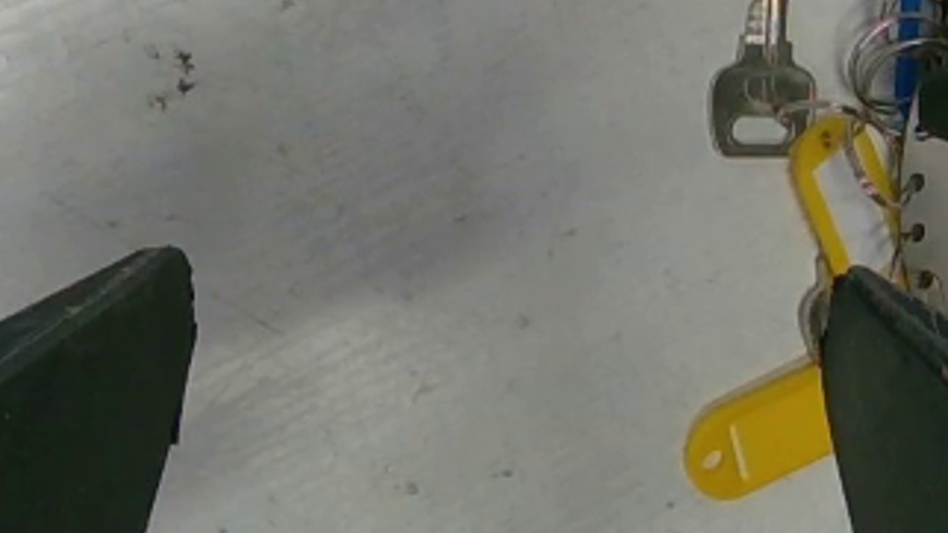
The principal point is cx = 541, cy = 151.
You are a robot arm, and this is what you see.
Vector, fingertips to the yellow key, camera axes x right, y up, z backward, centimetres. (5.2, -4.5, -10.5)
